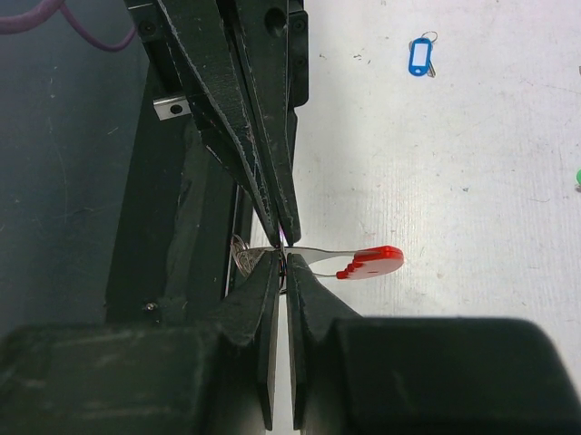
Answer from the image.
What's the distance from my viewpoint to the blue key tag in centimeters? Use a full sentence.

The blue key tag appears at a camera distance of 41.1 cm.

